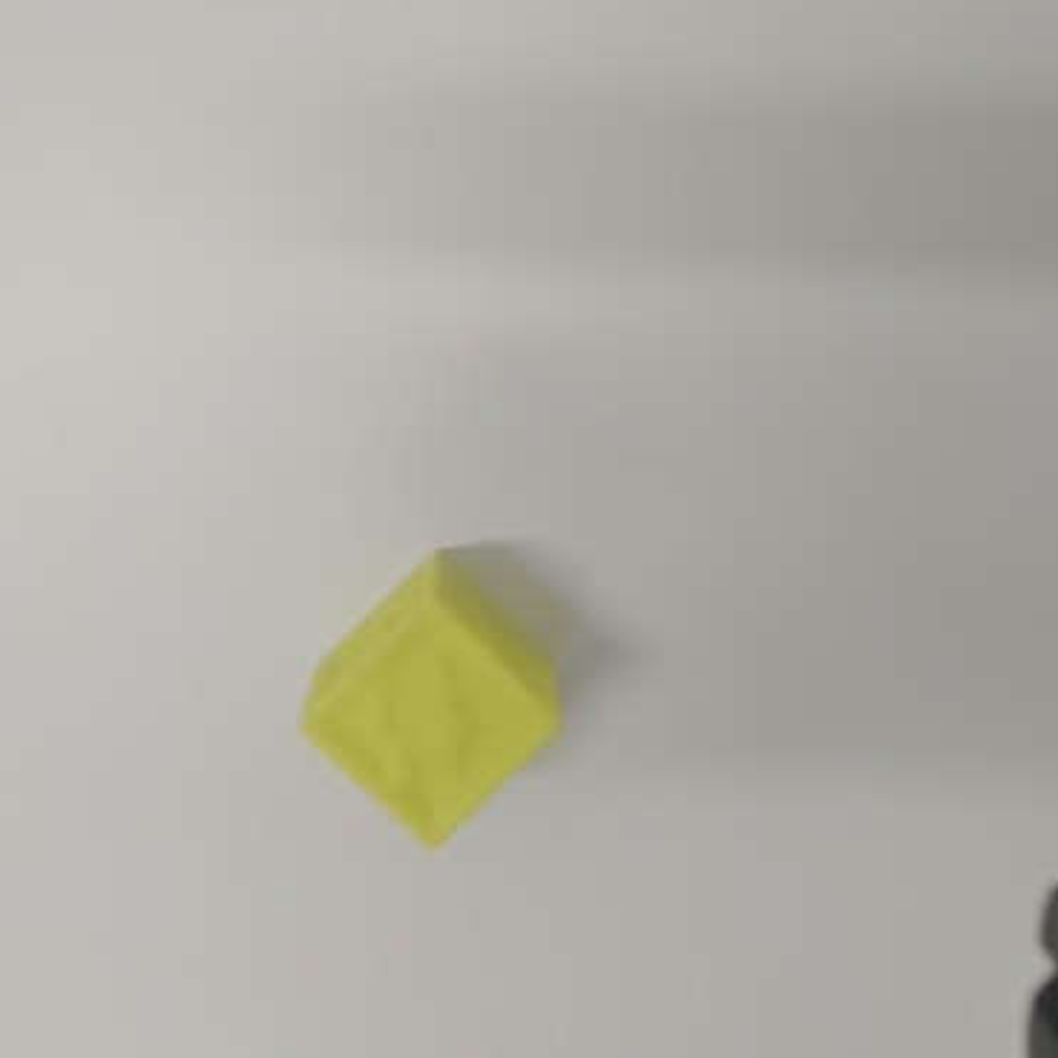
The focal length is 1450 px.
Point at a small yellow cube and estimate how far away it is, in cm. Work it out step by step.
Pixel: (432, 697)
Opposite edges: (358, 778), (514, 622)
Size in the image = sqrt((514 - 358)^2 + (778 - 622)^2) = 221 px
Real size: about 6.6 cm
Distance = focal length * real size / size in the image = 1450 * 6.6 / 221 = 43.3 cm
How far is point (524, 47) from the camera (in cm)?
41.1
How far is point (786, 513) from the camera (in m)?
0.44
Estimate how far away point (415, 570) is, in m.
0.44
